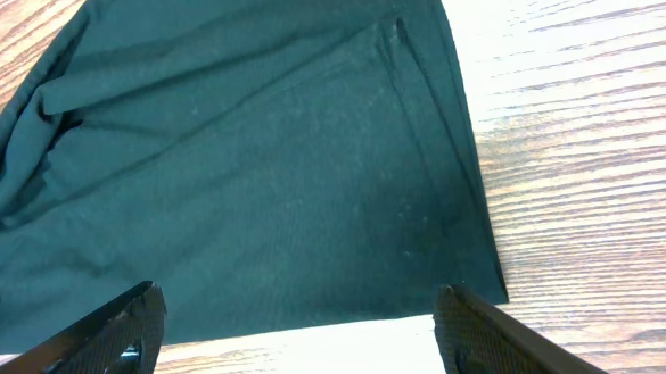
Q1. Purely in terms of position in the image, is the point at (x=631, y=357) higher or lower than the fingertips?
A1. lower

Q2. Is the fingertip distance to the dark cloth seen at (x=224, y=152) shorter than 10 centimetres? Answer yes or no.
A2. no

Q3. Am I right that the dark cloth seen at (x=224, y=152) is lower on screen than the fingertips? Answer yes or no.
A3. no

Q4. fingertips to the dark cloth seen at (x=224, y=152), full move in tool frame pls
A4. 5.2 centimetres left, 2.5 centimetres down, 16.4 centimetres forward

